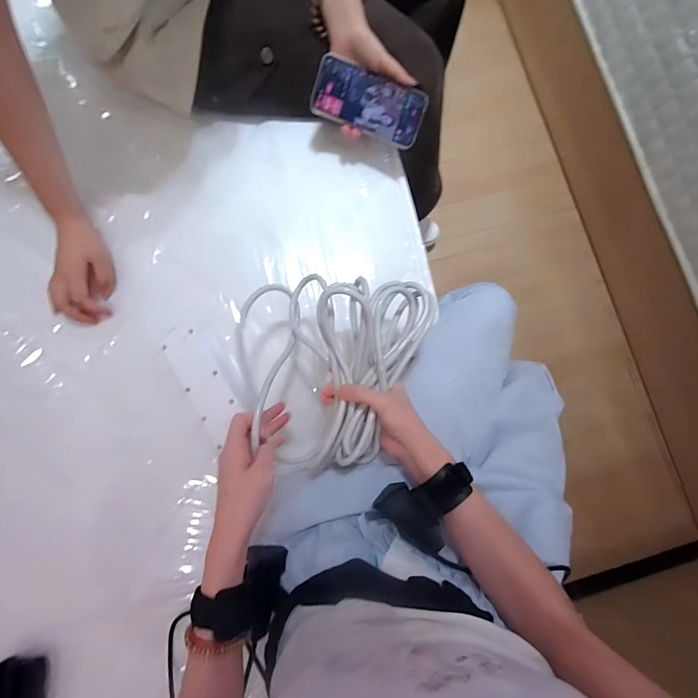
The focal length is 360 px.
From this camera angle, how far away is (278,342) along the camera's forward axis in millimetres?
502

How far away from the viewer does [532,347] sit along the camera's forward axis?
4.246ft

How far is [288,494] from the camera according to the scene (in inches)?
16.42

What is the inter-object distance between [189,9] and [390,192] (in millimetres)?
349

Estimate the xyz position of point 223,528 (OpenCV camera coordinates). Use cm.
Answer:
(-11.1, 15.9, 32.0)

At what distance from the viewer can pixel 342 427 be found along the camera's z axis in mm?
391

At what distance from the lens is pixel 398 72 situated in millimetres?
485

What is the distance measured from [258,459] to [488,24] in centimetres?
162.0

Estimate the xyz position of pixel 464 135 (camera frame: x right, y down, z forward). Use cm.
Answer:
(48.5, -89.7, 151.5)

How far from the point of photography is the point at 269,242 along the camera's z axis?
511 millimetres

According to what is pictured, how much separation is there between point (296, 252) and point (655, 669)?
1.586m

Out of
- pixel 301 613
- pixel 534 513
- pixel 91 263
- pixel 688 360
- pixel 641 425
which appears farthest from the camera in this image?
pixel 641 425

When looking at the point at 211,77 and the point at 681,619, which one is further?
the point at 681,619

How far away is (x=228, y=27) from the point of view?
477 mm

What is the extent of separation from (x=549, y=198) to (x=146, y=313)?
142.6 centimetres

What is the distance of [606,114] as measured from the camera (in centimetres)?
88.9

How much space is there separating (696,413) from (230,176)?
3.871 ft

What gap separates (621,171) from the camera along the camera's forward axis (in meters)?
0.894

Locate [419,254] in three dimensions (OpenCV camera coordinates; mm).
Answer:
(106, -143, 545)

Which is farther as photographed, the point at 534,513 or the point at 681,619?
the point at 681,619

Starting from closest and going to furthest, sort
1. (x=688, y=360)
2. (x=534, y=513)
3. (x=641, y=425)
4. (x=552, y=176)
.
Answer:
(x=534, y=513) < (x=688, y=360) < (x=641, y=425) < (x=552, y=176)

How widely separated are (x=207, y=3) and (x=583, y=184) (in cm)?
99.9

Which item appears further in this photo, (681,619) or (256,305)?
(681,619)
